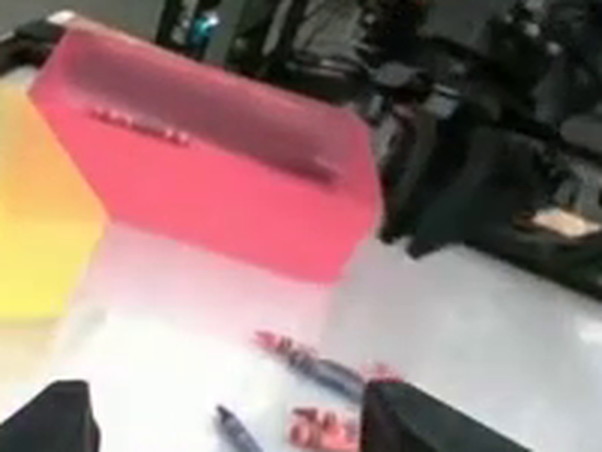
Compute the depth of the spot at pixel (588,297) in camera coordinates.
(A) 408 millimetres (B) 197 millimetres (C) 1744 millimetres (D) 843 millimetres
(D)

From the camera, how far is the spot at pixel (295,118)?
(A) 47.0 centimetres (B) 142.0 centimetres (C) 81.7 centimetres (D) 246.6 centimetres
(C)

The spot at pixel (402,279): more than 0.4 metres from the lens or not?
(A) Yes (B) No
(A)

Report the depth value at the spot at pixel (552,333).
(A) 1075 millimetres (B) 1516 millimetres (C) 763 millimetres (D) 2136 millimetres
(C)

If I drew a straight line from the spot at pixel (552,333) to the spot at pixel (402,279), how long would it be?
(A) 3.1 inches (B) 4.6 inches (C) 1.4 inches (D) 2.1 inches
(B)

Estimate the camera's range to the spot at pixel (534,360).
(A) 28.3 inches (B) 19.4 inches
(A)

